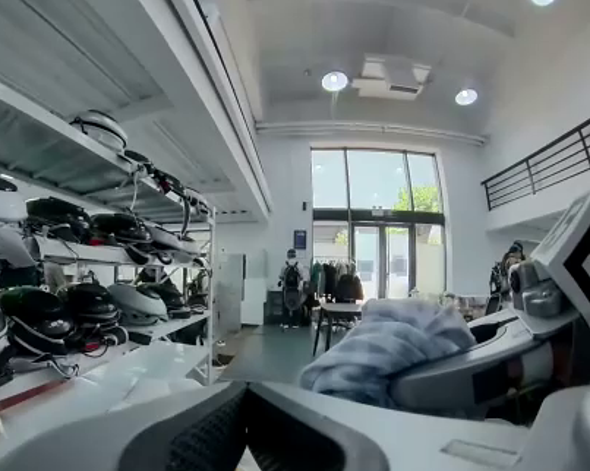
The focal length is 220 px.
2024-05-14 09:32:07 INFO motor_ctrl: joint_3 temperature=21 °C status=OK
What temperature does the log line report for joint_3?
21 °C
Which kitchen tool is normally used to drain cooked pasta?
A colander
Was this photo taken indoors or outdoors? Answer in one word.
Indoors
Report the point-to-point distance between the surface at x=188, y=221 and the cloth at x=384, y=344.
1.43 meters
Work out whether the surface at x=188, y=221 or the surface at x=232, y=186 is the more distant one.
The surface at x=232, y=186
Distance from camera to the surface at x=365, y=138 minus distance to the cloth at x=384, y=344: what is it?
5.32 meters
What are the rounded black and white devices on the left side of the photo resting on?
They are resting on the shelves of a white rack.
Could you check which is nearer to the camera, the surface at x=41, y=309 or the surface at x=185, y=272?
The surface at x=41, y=309
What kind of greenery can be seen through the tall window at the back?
The green leaves of a tree can be seen through it.
